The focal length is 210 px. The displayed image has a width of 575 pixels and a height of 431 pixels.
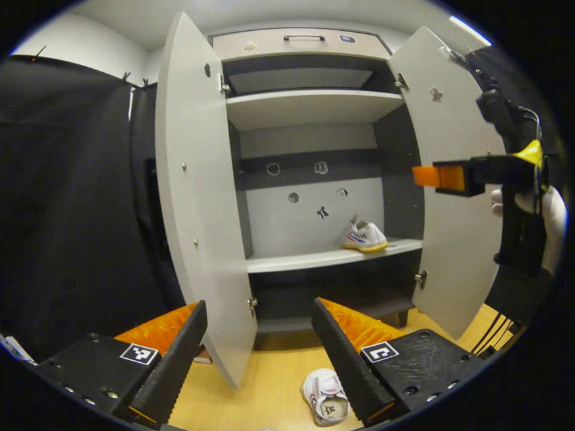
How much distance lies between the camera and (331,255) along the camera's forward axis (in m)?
0.501

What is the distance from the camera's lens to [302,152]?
64.0cm

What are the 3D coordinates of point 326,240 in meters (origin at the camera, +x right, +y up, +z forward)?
(0.132, -0.095, 0.690)

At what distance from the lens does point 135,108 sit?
0.750 meters

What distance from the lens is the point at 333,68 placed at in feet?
1.629

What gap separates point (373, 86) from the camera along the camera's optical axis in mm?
549

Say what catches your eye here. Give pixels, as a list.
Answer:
- wooden floor (265, 393)

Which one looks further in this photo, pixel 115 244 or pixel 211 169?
pixel 115 244

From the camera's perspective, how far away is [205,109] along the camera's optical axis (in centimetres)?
29.2

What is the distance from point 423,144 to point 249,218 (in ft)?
1.853

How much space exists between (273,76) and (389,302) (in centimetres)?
84.8

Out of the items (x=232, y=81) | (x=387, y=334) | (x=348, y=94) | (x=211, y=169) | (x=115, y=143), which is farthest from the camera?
(x=115, y=143)

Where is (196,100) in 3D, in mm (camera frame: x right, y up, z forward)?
(-134, 201, 255)

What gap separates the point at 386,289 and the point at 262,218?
48.0cm

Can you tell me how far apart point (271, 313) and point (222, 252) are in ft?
1.101

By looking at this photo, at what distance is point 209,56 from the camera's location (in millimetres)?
308

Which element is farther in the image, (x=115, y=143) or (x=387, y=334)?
(x=115, y=143)

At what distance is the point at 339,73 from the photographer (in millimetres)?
525
